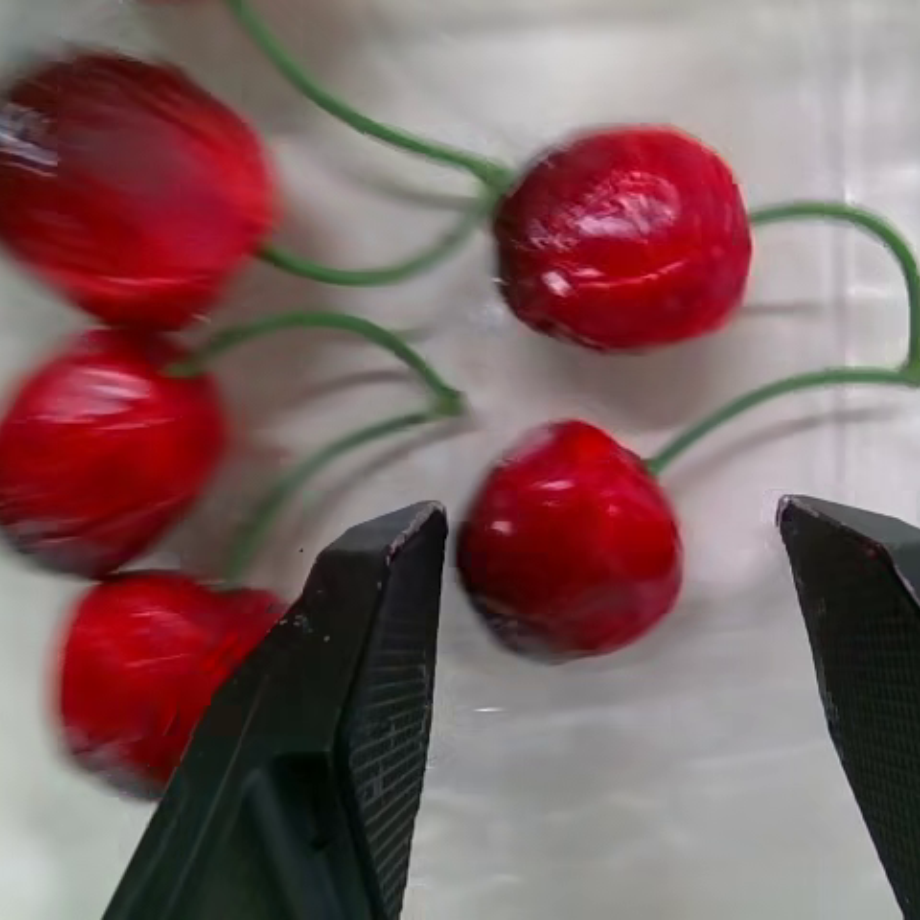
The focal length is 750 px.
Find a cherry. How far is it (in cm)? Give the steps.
Location: (115, 177)
Edge pixels: (38, 275), (193, 85)
Size in pixels = sqrt((193 - 38)^2 + (275 - 85)^2) = 245 px
Real size ≈ 2.8 cm
Distance from the camera = focal length * real size / size in pixels = 750 * 2.8 / 245 = 8.6 cm
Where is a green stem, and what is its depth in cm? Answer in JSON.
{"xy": [485, 171], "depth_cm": 10.0}
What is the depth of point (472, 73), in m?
0.10
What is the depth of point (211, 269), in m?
0.09
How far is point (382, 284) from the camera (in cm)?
10.3
